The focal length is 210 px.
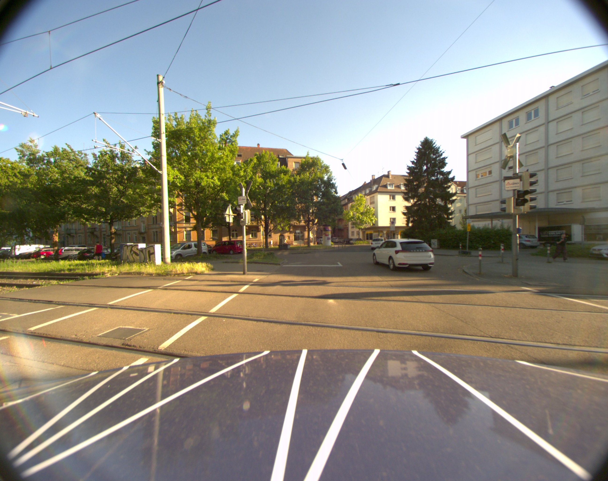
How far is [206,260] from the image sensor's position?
57.1ft

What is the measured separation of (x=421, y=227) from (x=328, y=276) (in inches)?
900

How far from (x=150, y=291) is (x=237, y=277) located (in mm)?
3141

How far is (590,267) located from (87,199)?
3813 centimetres

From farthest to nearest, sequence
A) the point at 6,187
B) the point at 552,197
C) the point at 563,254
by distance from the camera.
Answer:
the point at 552,197 > the point at 6,187 > the point at 563,254

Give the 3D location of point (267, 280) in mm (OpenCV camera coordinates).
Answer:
(-1549, 1533, 8651)

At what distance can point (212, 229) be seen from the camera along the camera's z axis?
131ft

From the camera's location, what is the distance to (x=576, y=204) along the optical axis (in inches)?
977

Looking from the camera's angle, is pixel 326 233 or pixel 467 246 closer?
pixel 467 246

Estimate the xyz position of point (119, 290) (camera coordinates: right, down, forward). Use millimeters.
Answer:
(-6659, 1697, 7668)

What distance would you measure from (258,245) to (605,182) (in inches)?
1881

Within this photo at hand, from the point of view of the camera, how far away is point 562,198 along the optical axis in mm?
25960

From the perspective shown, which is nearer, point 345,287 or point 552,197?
point 345,287

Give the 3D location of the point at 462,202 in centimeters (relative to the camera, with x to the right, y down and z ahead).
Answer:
(4070, -1046, 5535)

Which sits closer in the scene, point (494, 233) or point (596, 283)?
point (596, 283)

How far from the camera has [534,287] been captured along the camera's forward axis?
6646 millimetres

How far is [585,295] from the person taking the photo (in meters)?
5.59

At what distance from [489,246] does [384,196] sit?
3152cm

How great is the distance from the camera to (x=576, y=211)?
75.9ft

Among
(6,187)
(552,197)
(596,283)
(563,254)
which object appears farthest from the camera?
(552,197)

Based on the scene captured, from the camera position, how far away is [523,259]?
15.6 metres

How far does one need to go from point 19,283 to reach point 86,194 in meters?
14.2

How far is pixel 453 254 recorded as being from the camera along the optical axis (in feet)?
61.5
